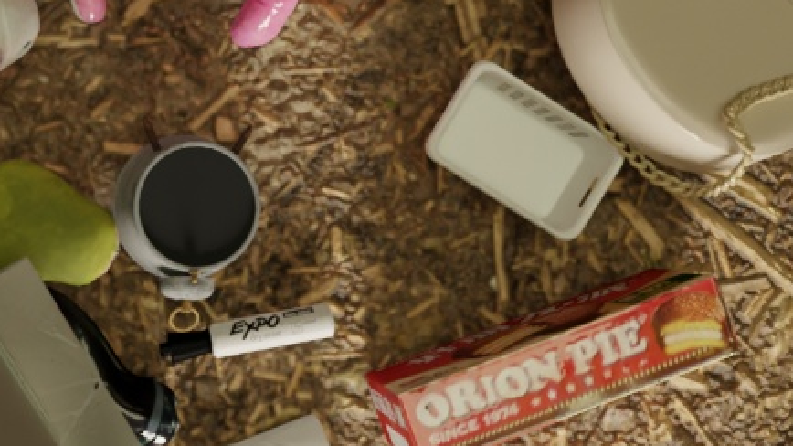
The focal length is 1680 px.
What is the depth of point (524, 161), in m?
1.179
